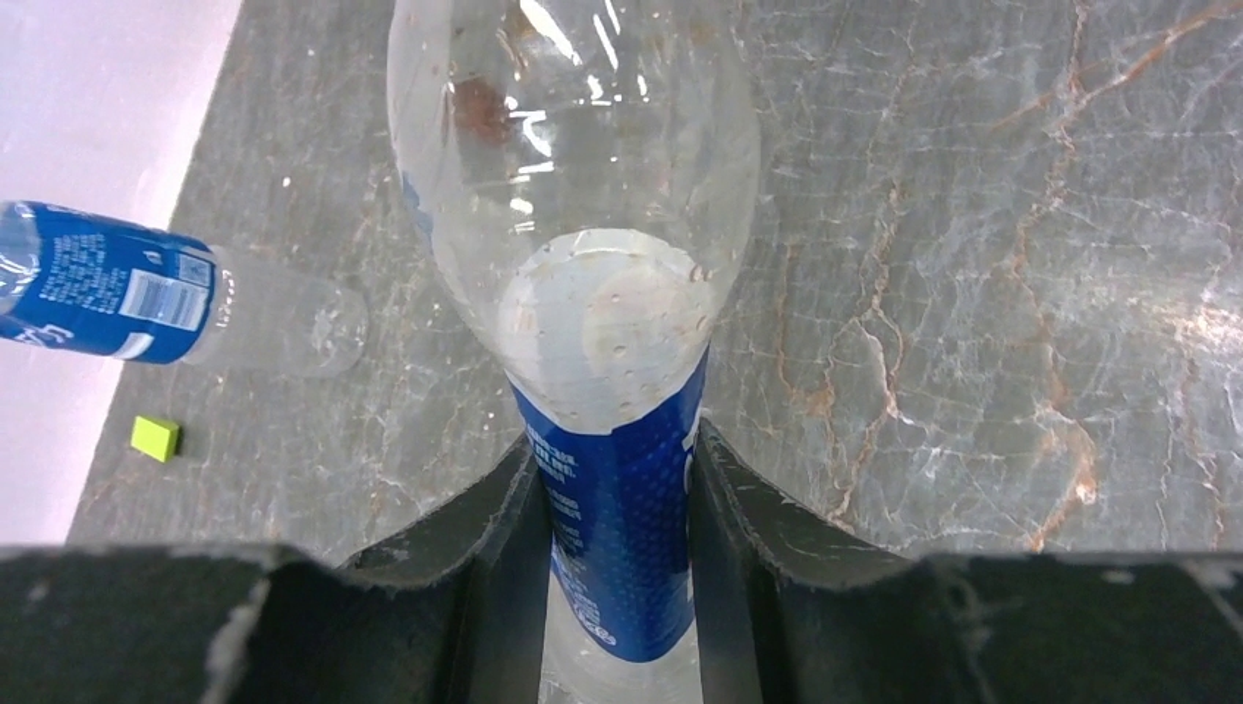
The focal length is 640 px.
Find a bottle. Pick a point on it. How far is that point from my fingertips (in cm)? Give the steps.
Where the fingertips would meet: pixel (623, 433), depth ≈ 14.9 cm
Bottle: pixel (117, 289), depth ≈ 27.5 cm
Forward = object depth - fingertip depth = 27.5 - 14.9 = 12.6 cm
Right of the fingertips ≈ -22.3 cm
Down from the fingertips ≈ -4.7 cm
Straight-line distance = √(forward² + right² + down²) = √(12.6² + (-22.3)² + (-4.7)²) = 26.0 cm
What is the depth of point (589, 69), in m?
0.097
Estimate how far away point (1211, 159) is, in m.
0.202
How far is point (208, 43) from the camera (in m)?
0.535
